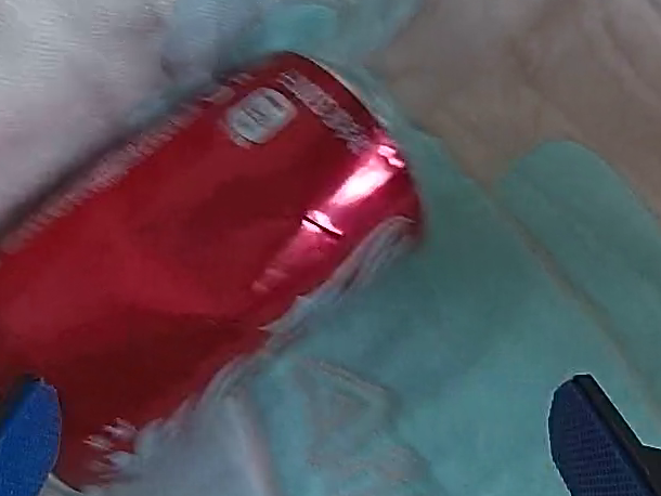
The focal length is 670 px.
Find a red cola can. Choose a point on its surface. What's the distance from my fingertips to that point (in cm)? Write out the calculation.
Where the fingertips would meet: at (304, 375), depth: about 13.1 cm
Red cola can: at (273, 192), depth: about 14.0 cm
Ahead = object depth - fingertip depth = 14.0 - 13.1 = 0.9 cm
Right of the fingertips: about -0.7 cm
Down from the fingertips: about -3.7 cm
Total distance = sqrt(ahead^2 + right^2 + down^2) = sqrt(0.9^2 + (-0.7)^2 + (-3.7)^2) = 3.9 cm
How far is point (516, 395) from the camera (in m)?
0.17
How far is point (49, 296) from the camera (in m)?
0.13
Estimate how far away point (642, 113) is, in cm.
21.7
